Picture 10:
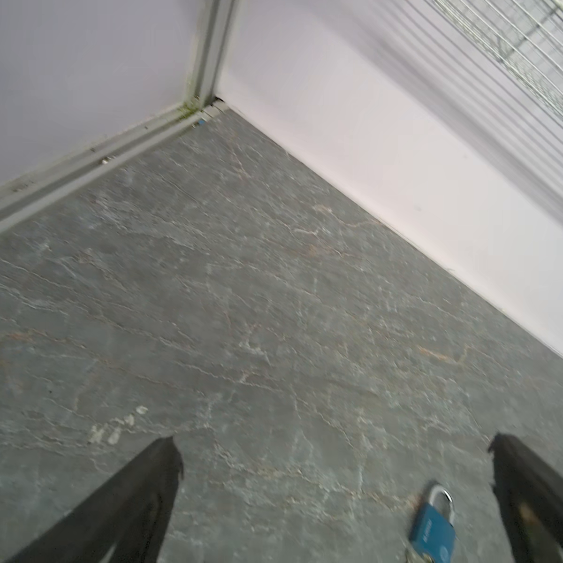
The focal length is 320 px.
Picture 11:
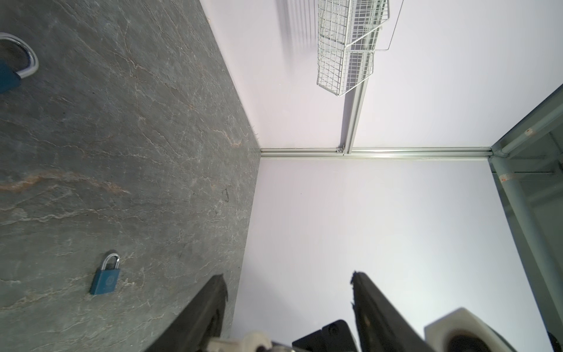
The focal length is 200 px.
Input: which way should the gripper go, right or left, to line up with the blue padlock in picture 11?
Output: left
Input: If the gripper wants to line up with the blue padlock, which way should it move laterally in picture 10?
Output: right
